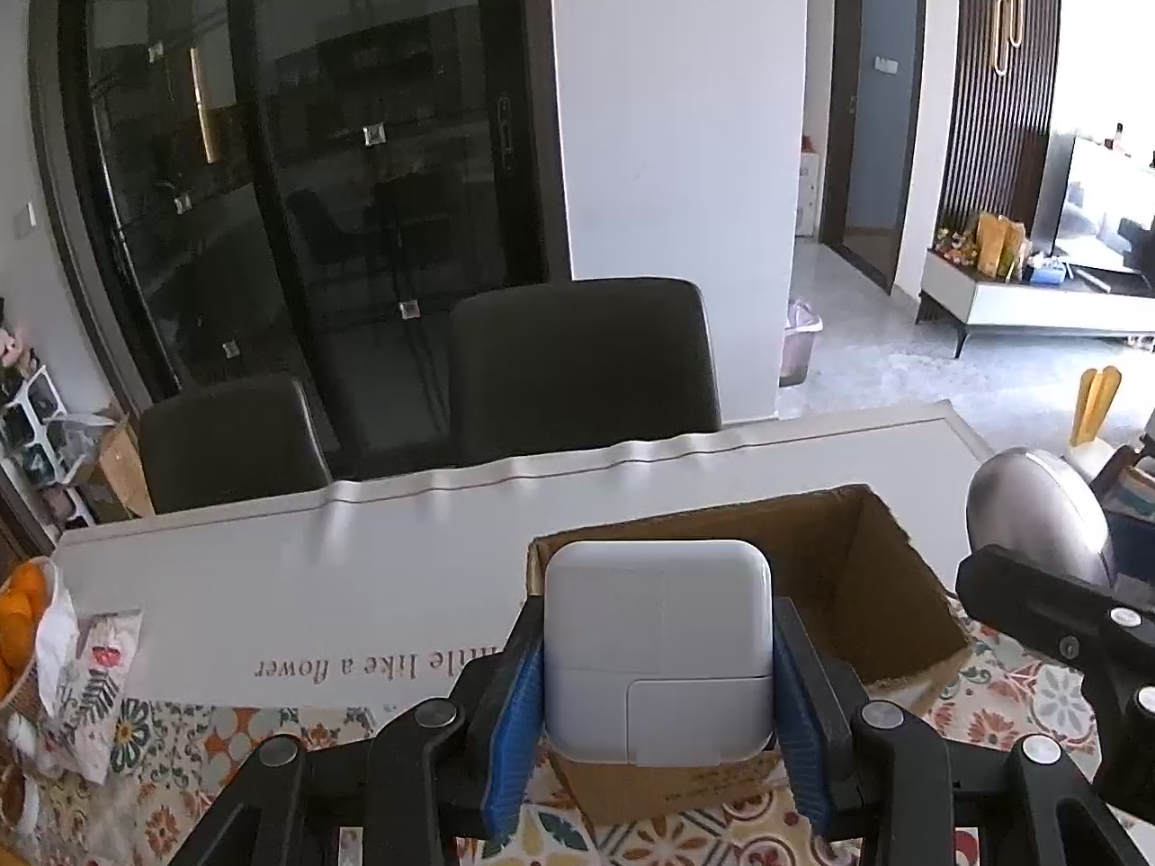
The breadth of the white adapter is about 4.2 centimetres.
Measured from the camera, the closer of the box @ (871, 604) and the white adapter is the white adapter.
